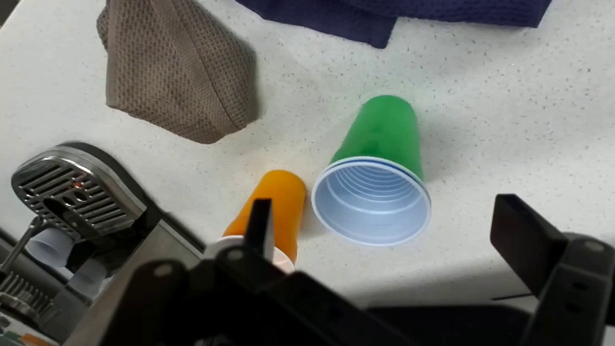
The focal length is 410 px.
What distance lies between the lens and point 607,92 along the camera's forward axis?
34.5 centimetres

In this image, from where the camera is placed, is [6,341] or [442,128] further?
[6,341]

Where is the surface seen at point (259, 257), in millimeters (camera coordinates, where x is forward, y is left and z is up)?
(116, 14, -24)

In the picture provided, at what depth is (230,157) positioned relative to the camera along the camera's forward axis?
503 mm

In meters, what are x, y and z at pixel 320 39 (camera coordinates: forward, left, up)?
(0.372, -0.012, 0.121)

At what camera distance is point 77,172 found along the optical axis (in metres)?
0.522

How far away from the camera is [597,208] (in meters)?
0.427

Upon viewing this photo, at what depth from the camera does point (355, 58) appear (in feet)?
1.239

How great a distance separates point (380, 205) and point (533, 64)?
17.5cm

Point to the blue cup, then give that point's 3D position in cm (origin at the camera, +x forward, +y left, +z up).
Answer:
[372,207], at (36.0, -5.7, -3.0)

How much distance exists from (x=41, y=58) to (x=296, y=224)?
1.114ft

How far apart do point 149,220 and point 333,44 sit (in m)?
0.390

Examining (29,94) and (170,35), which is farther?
(29,94)

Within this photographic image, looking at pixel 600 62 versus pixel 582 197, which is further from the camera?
pixel 582 197

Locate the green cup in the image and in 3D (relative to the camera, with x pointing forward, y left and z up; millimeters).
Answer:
[386,129], at (334, -65, 35)

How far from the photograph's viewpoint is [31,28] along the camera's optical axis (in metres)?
0.427

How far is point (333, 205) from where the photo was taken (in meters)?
0.352

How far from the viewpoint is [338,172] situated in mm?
341

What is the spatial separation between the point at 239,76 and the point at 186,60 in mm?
49
